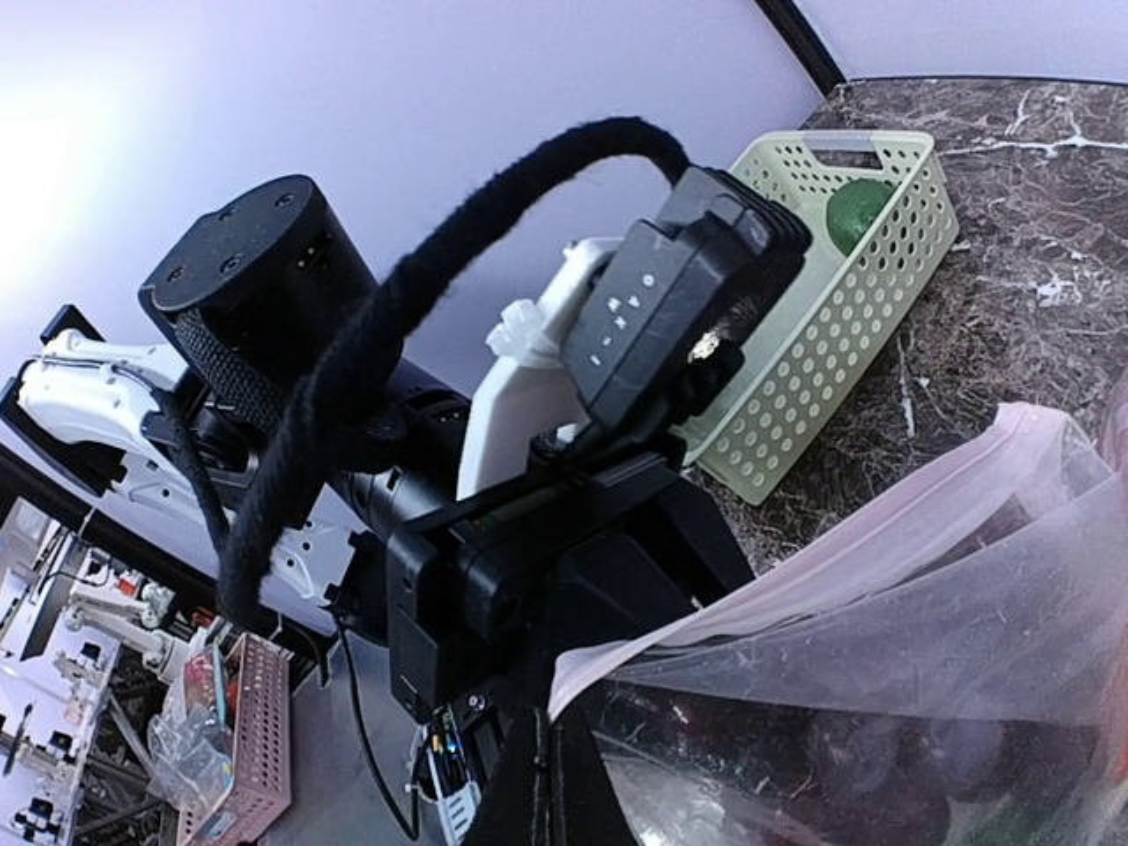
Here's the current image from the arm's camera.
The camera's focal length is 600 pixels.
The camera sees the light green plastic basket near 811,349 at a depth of 13.6 inches.
